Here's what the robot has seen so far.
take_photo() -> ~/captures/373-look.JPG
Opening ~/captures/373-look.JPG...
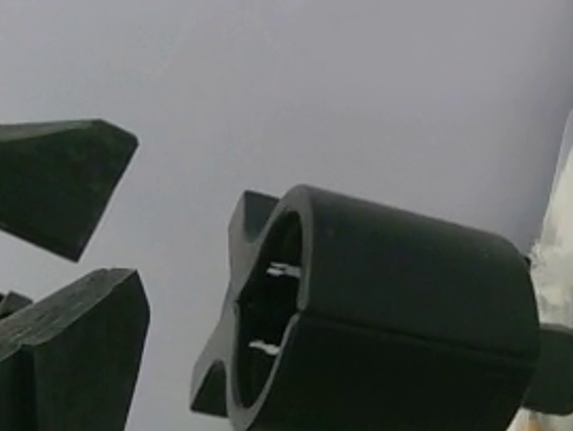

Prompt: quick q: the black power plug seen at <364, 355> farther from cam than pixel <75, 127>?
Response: no

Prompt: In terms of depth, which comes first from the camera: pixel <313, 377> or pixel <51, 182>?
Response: pixel <313, 377>

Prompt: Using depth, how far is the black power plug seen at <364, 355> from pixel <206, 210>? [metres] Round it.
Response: 0.53

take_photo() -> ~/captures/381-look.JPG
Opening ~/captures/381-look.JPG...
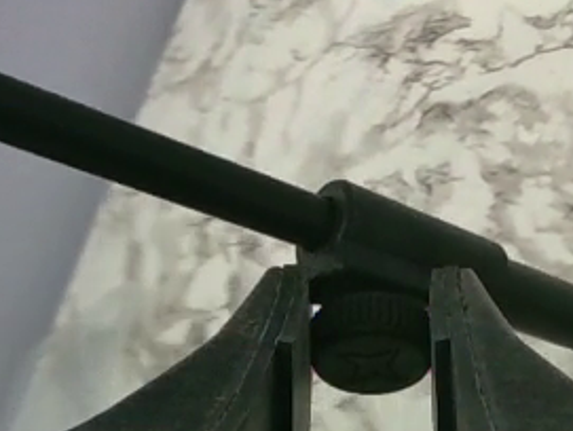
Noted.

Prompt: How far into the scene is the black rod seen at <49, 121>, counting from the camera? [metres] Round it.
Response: 0.16

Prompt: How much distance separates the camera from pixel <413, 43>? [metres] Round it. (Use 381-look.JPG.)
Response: 0.45

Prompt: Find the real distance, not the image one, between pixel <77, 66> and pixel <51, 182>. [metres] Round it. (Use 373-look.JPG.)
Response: 0.38

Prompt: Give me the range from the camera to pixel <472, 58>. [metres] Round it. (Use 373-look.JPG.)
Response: 0.66

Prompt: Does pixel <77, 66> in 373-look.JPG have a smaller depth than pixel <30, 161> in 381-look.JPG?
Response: yes

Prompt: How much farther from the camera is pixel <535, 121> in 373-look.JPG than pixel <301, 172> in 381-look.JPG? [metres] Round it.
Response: 0.18

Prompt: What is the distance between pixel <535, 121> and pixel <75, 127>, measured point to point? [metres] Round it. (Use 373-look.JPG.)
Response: 0.52

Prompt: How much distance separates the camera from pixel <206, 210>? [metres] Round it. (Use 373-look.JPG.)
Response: 0.66

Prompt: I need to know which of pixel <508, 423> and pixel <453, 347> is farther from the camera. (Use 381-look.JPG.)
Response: pixel <453, 347>

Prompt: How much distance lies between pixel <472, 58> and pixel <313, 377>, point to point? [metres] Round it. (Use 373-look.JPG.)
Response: 0.56

